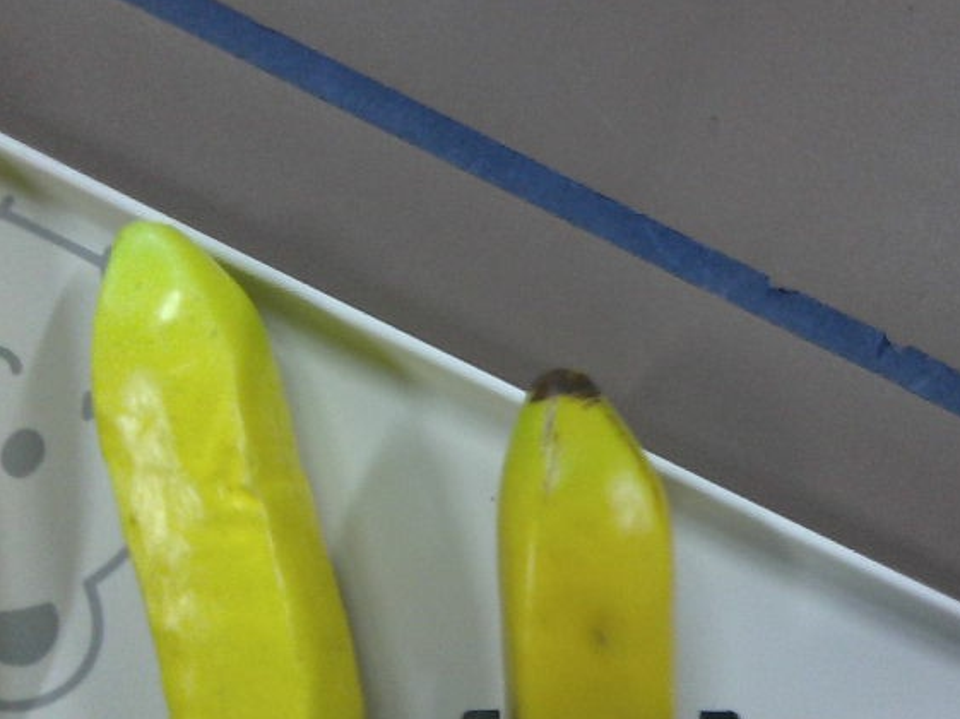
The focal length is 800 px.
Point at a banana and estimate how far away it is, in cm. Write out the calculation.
Pixel: (582, 512)
Edges: (500, 554), (671, 552)
Size in the image = sqrt((671 - 500)^2 + (554 - 552)^2) = 171 px
Physical size ≈ 2.8 cm
Distance from the camera = focal length * physical size / size in the image = 800 * 2.8 / 171 = 13.1 cm
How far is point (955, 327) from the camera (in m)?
0.187
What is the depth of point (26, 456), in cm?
17.2
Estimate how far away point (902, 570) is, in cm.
18.2
